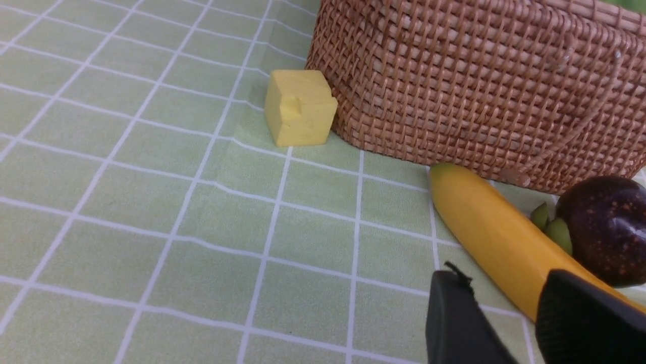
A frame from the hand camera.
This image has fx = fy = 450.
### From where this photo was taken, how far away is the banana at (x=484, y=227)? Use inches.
Maybe 9.7 inches.

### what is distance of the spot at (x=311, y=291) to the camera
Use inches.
8.7 inches, roughly.

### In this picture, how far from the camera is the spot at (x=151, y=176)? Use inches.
The spot at (x=151, y=176) sits about 9.6 inches away.

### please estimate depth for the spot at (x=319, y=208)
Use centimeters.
26.0 centimeters.

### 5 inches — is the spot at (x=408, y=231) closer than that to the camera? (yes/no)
no

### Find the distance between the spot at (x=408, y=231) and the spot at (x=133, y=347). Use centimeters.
Around 15.4 centimeters.

